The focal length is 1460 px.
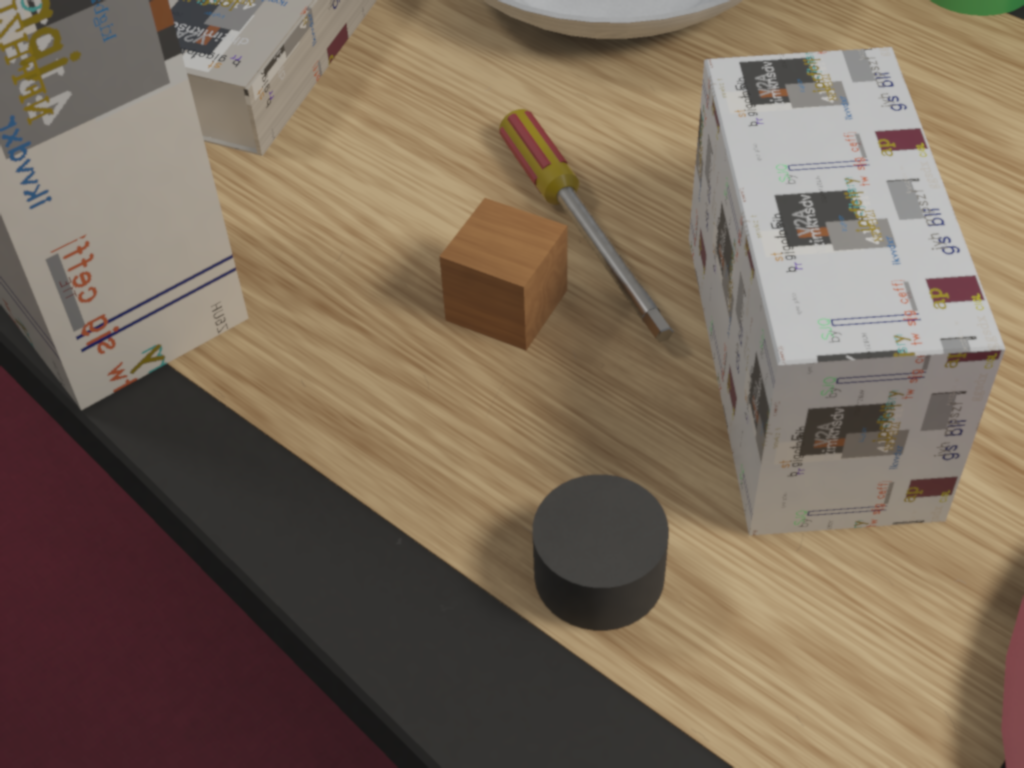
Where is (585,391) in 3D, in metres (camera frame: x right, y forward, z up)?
(0.024, 0.483, -0.002)

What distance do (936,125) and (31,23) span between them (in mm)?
341

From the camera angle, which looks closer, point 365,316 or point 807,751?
point 807,751

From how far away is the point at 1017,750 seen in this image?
1.242ft

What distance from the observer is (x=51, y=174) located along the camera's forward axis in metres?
0.418

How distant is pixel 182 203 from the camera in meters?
0.456

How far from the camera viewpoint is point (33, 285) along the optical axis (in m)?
0.438

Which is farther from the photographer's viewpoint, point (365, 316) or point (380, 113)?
point (380, 113)

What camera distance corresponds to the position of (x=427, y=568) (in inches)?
17.39

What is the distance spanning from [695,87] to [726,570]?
0.227 metres

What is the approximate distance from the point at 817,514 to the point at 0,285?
27.9cm

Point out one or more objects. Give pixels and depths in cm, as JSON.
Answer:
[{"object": "cap", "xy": [600, 552], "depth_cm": 41.4}, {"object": "block", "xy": [504, 273], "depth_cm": 47.5}]

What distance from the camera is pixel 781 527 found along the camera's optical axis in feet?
1.448

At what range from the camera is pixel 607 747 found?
0.402 meters

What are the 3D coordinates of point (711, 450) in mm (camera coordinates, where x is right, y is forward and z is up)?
(64, 466, -21)

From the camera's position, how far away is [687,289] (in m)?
0.511

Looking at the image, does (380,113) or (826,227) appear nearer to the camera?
(826,227)

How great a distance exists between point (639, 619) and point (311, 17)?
0.282 m
